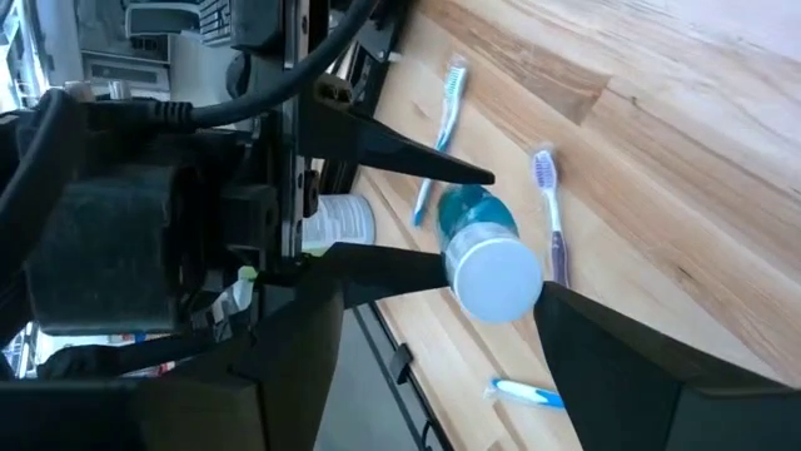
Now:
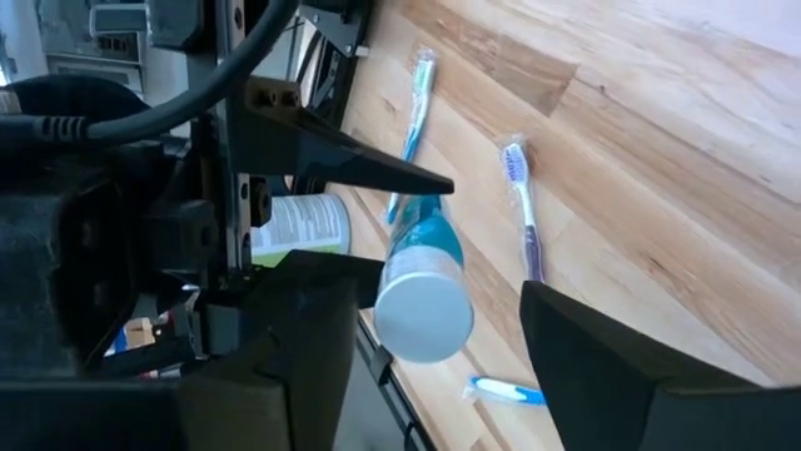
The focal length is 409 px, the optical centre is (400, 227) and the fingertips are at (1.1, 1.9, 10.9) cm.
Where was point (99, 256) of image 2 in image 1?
[182, 229]
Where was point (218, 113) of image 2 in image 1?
[283, 107]
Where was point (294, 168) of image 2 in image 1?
[354, 153]
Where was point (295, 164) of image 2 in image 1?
[355, 150]
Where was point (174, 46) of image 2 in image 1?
[252, 47]
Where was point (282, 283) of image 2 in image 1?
[330, 269]
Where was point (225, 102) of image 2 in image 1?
[298, 94]
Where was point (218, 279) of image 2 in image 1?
[273, 263]
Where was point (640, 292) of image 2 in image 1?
[665, 299]
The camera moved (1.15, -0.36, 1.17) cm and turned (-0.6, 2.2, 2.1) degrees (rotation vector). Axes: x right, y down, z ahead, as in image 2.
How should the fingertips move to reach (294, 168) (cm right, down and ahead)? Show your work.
Same point in image 1: (354, 153)
Lens distortion: small
Corrected for the turn = (354, 153) rotated by (0.6, -2.2, -2.1) degrees = (335, 150)
Parallax in x = 335 − 294 = 41 px
Pixels from centre = 335 − 400 = -65 px
Depth = (focal length × move right − pixels from centre × move ahead) ÷ parallax = (409 × 1.15 − (-65) × 1.17) ÷ 41 = (470.35 − (-76.05)) ÷ 41 = 546.4 ÷ 41 = 13.3 cm
Right of the camera = (x − centre x) × depth ÷ focal length = (294 − 400) × 13.3 ÷ 409 = -3.4 cm
Down from the camera = (y − centre y) × depth ÷ focal length = (168 − 227) × 13.3 ÷ 409 = -1.9 cm
Offset = (right, down, depth) − fingertips = (-3.4, -1.9, 13.3) − (1.1, 1.9, 10.9) = (-4.5, -3.8, 2.4) cm
Between the fingers? no
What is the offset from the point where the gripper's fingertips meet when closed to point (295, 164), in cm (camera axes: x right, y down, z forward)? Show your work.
Same point in image 1: (355, 150)
Lens distortion: small
Corrected for the turn = (355, 150) rotated by (0.6, -2.2, -2.1) degrees = (336, 147)
Parallax in x = 336 − 295 = 41 px
Pixels from centre = 336 − 400 = -64 px
Depth = (focal length × move right − pixels from centre × move ahead) ÷ parallax = (409 × 1.15 − (-64) × 1.17) ÷ 41 = (470.35 − (-74.88)) ÷ 41 = 545.23 ÷ 41 = 13.3 cm
Right of the camera = (x − centre x) × depth ÷ focal length = (295 − 400) × 13.3 ÷ 409 = -3.4 cm
Down from the camera = (y − centre y) × depth ÷ focal length = (164 − 227) × 13.3 ÷ 409 = -2.0 cm
Offset = (right, down, depth) − fingertips = (-3.4, -2.0, 13.3) − (1.1, 1.9, 10.9) = (-4.5, -3.9, 2.4) cm
Between the fingers? no
